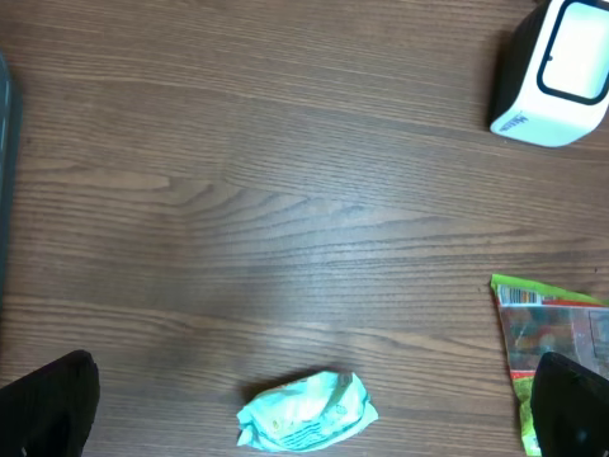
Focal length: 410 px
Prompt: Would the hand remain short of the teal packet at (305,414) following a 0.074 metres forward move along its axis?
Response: yes

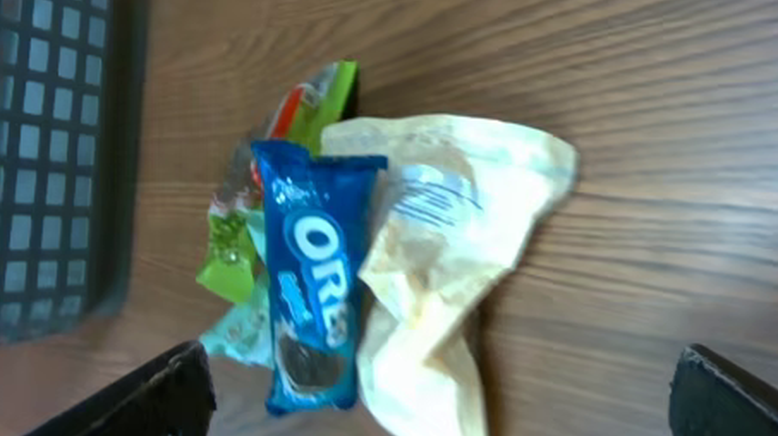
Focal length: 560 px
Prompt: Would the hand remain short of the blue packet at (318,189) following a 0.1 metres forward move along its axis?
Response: yes

